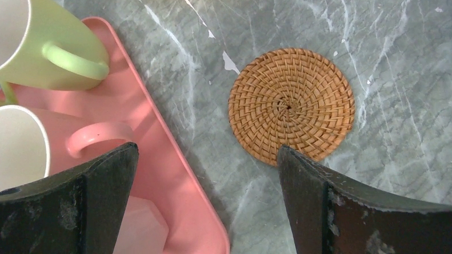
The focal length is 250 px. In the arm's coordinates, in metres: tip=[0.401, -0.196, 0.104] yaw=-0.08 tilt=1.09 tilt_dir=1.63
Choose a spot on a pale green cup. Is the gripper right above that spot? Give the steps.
Pale green cup: at (39, 51)
Going straight down, the gripper lands at: (233, 153)
Error right in the picture ≈ -0.132 m
Error up in the picture ≈ 0.073 m
Picture right, in the arm's axes = (cos(yaw), sin(yaw)) = (cos(-0.08), sin(-0.08)) = (0.997, -0.080)
Picture up, in the arm's axes = (-sin(yaw), cos(yaw)) = (0.080, 0.997)
Move = error right · picture right + error up · picture up = -0.132 · (0.997, -0.080) + 0.073 · (0.080, 0.997) = (-0.126, 0.083) m
New position = tip + move = (0.401, -0.196) + (-0.126, 0.083) = (0.275, -0.113) m
Distance to move = √((-0.126)² + 0.083²) = 0.151 m
Lined up (within 0.02 m)? 0.151 ≥ 0.02, so no
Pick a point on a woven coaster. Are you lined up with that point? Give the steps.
Woven coaster: at (291, 100)
Going straight down, the gripper lands at: (233, 153)
Error right in the picture ≈ 0.053 m
Error up in the picture ≈ 0.046 m
Picture right, in the arm's axes = (cos(yaw), sin(yaw)) = (cos(-0.08), sin(-0.08)) = (0.997, -0.080)
Picture up, in the arm's axes = (-sin(yaw), cos(yaw)) = (0.080, 0.997)
Move = error right · picture right + error up · picture up = 0.053 · (0.997, -0.080) + 0.046 · (0.080, 0.997) = (0.057, 0.042) m
New position = tip + move = (0.401, -0.196) + (0.057, 0.042) = (0.458, -0.154) m
Distance to move = √(0.057² + 0.042²) = 0.071 m
Lined up (within 0.02 m)? 0.071 ≥ 0.02, so no
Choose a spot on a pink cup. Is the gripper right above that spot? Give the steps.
Pink cup: at (34, 142)
Going straight down, the gripper lands at: (233, 153)
Error right in the picture ≈ -0.150 m
Error up in the picture ≈ 0.005 m
Picture right, in the arm's axes = (cos(yaw), sin(yaw)) = (cos(-0.08), sin(-0.08)) = (0.997, -0.080)
Picture up, in the arm's axes = (-sin(yaw), cos(yaw)) = (0.080, 0.997)
Move = error right · picture right + error up · picture up = -0.150 · (0.997, -0.080) + 0.005 · (0.080, 0.997) = (-0.149, 0.017) m
New position = tip + move = (0.401, -0.196) + (-0.149, 0.017) = (0.252, -0.179) m
Distance to move = √((-0.149)² + 0.017²) = 0.150 m
Lined up (within 0.02 m)? 0.150 ≥ 0.02, so no
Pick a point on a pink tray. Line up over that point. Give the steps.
Pink tray: at (118, 101)
Going straight down, the gripper lands at: (233, 153)
Error right in the picture ≈ -0.127 m
Error up in the picture ≈ 0.056 m
Picture right, in the arm's axes = (cos(yaw), sin(yaw)) = (cos(-0.08), sin(-0.08)) = (0.997, -0.080)
Picture up, in the arm's axes = (-sin(yaw), cos(yaw)) = (0.080, 0.997)
Move = error right · picture right + error up · picture up = -0.127 · (0.997, -0.080) + 0.056 · (0.080, 0.997) = (-0.122, 0.066) m
New position = tip + move = (0.401, -0.196) + (-0.122, 0.066) = (0.279, -0.130) m
Distance to move = √((-0.122)² + 0.066²) = 0.139 m
Lined up already (within 0.02 m)? 0.139 ≥ 0.02, so no
